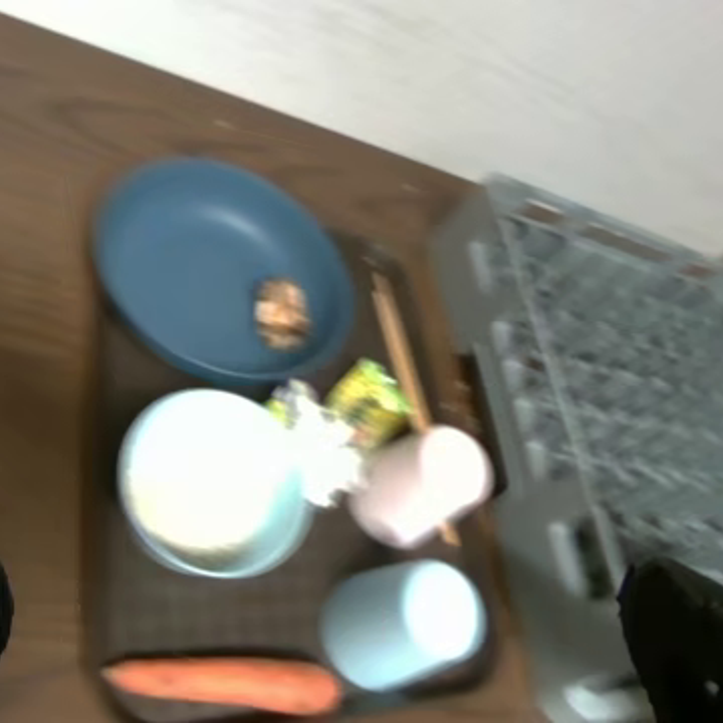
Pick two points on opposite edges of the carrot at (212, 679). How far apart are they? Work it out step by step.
Actual size ≈ 13.5 cm
Edges: (105, 669), (339, 692)
Size in the image = √((339 − 105)² + (692 − 669)²) = 235 px
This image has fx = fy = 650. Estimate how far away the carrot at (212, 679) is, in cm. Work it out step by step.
Distance from the camera = focal length × actual size ÷ size in the image = 650 × 13.5 ÷ 235 = 37.3 cm
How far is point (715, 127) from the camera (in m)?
0.798
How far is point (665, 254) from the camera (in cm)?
76.5
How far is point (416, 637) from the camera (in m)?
0.372
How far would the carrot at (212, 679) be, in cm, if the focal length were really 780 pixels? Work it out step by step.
Distance from the camera = focal length × actual size ÷ size in the image = 780 × 13.5 ÷ 235 = 44.8 cm
